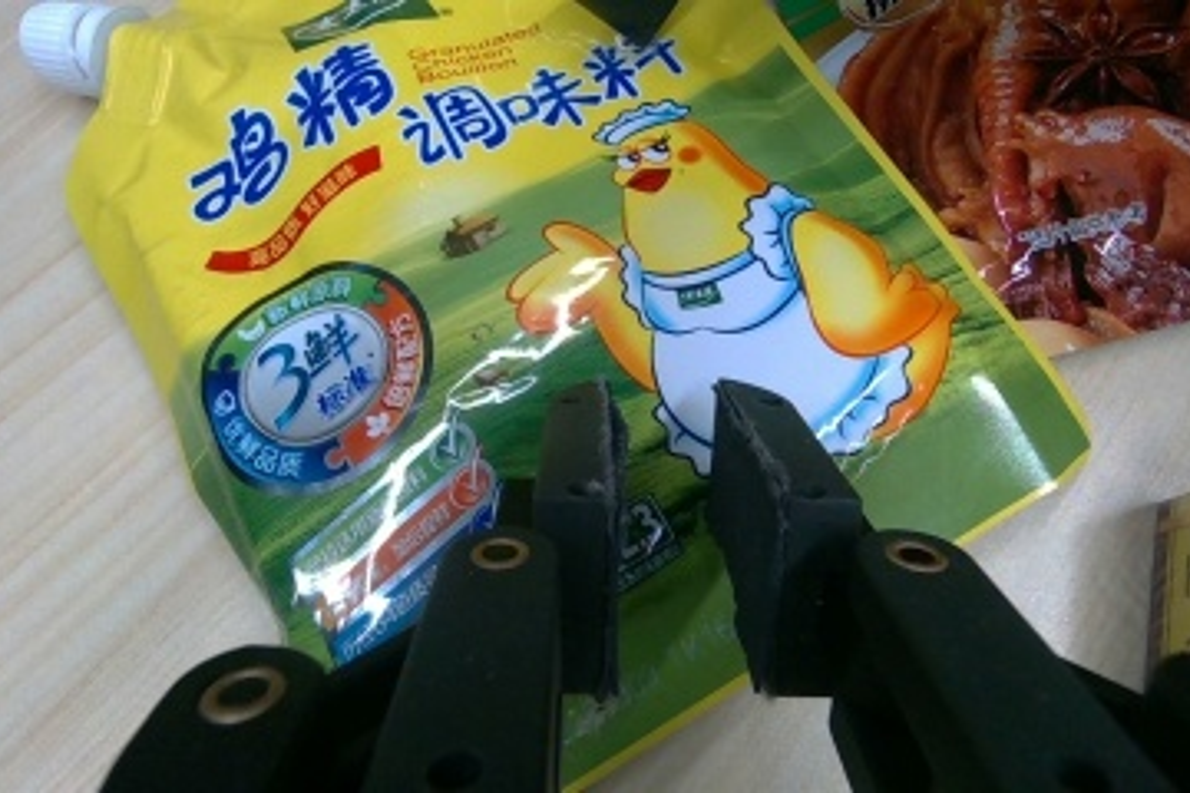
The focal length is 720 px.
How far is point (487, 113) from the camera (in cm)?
14.0
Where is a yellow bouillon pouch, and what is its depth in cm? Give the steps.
Pixel: (437, 206)
Edges: (207, 498), (831, 100)
Size in pixels = sqrt((831 - 207)^2 + (498 - 100)^2) = 740 px
True size: about 13.6 cm
Depth = focal length * true size / size in pixels = 720 * 13.6 / 740 = 13.2 cm
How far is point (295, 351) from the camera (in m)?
0.12
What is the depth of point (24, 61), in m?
0.18
